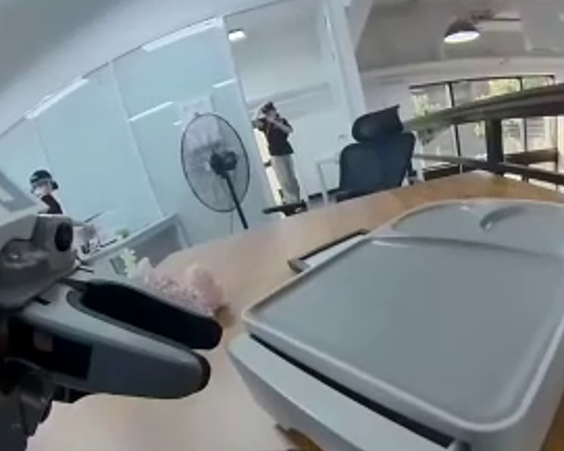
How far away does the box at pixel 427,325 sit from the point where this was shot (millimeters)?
143
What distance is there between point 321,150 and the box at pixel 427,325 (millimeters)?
4609
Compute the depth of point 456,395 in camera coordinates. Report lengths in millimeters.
93
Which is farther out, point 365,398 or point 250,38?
point 250,38
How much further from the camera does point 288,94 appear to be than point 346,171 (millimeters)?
2518
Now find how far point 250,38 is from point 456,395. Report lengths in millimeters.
4768
